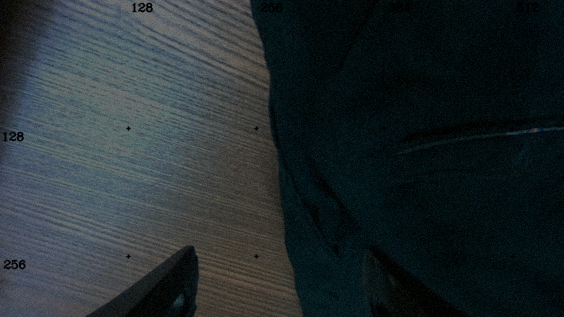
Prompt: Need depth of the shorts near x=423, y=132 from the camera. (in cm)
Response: 12.7 centimeters.

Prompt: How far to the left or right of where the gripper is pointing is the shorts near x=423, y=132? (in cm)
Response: 6.3 centimeters right.

